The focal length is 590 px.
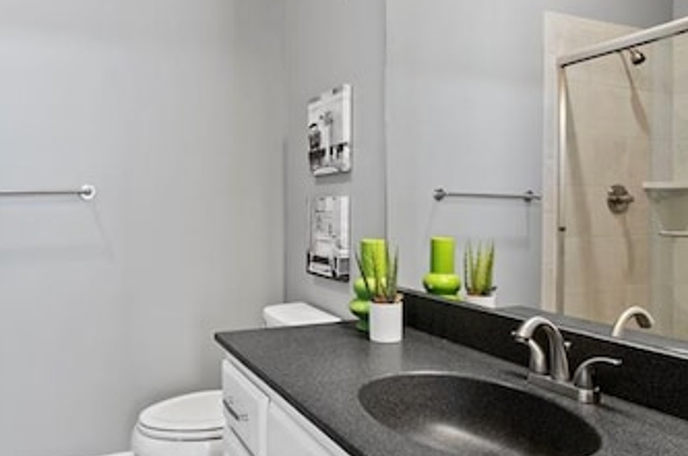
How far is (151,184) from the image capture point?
227cm

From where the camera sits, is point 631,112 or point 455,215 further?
point 455,215

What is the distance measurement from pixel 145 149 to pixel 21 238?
1.87 feet

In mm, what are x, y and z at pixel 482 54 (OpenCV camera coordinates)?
(326, -422, 1448)

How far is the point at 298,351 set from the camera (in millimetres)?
1378

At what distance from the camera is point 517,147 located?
136 cm

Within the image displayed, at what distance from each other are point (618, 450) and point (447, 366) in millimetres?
458

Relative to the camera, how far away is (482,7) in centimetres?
144

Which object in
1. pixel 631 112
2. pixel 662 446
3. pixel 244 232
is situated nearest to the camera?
pixel 662 446

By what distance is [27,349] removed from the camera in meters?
2.09

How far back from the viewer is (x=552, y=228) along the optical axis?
129cm

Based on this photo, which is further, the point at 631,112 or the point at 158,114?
the point at 158,114

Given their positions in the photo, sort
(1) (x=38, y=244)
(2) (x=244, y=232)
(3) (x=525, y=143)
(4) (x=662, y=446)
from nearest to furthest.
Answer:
1. (4) (x=662, y=446)
2. (3) (x=525, y=143)
3. (1) (x=38, y=244)
4. (2) (x=244, y=232)

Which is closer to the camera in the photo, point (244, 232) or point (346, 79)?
point (346, 79)

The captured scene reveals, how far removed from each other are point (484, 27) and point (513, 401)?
0.86m

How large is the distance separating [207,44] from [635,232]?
1.83 meters

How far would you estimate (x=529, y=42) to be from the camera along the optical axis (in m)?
1.32

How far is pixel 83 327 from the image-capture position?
7.15ft

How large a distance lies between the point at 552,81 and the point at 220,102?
58.7 inches

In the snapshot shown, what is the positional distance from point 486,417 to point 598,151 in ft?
1.82

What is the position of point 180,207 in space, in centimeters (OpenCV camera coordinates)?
(-68, -9, 234)

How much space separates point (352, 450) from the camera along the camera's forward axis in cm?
86

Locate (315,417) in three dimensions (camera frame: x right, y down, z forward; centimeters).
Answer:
(-5, 31, 98)
